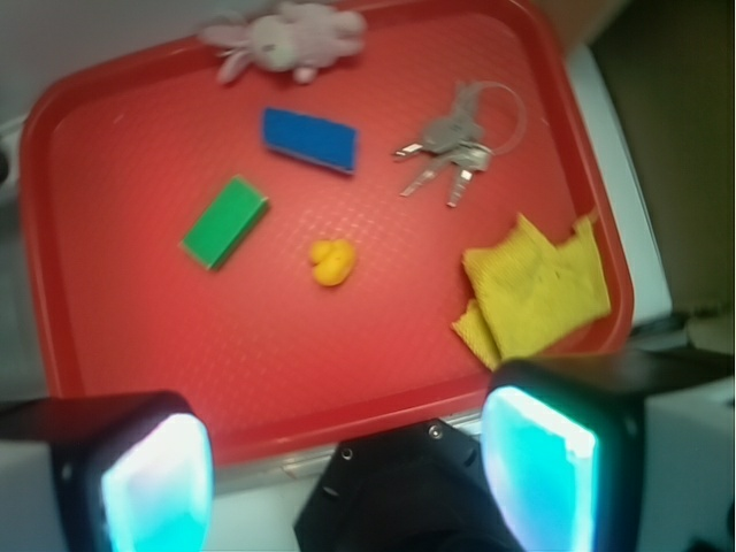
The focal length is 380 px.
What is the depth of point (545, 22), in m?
0.265
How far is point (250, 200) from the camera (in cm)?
25.3
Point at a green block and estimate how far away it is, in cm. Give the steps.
Position in the image: (234, 213)
Edges: (195, 259), (253, 189)
Size in the image = √((253 − 195)² + (259 − 189)²) = 91 px
Actual size ≈ 6.1 cm
Depth = focal length × actual size / size in the image = 380 × 6.1 / 91 = 25.5 cm
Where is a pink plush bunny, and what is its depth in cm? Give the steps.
Position in the image: (303, 39)
Edges: (204, 42), (362, 42)
Size in the image = 362 − 204 = 158 px
Actual size ≈ 11.3 cm
Depth = focal length × actual size / size in the image = 380 × 11.3 / 158 = 27.2 cm
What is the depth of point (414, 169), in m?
0.269
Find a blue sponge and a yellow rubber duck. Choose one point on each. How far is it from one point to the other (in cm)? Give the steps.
Blue sponge: pixel (326, 143), depth ≈ 25.2 cm
Yellow rubber duck: pixel (334, 258), depth ≈ 23.7 cm
Difference in the image plane ≈ 7.8 cm
Depth difference = 25.2 − 23.7 = 1.5 cm
Straight-line distance = √(difference in the image plane² + depth difference²) = √(7.8² + 1.5²) = 7.9 cm
